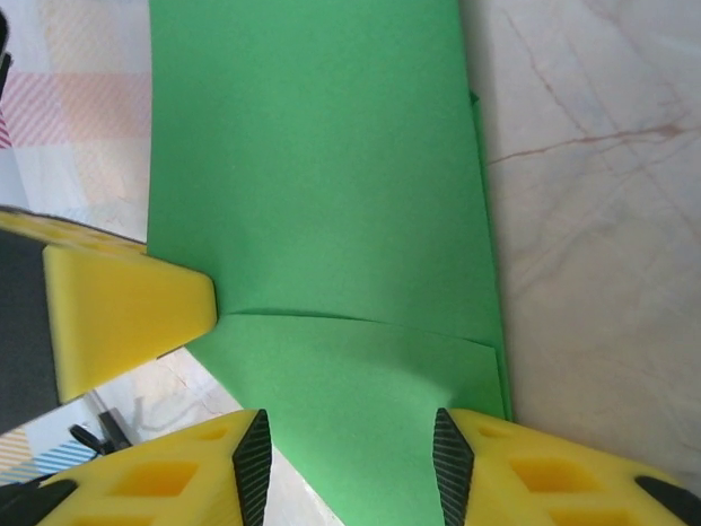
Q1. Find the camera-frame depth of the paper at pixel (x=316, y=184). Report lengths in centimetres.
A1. 10.3 centimeters.

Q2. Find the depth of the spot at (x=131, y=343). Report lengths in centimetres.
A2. 10.5 centimeters.

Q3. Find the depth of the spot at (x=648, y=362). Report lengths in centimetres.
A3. 6.5 centimeters.

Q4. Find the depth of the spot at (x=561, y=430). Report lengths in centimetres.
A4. 7.8 centimeters.

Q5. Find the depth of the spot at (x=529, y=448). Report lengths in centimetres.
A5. 7.2 centimeters.

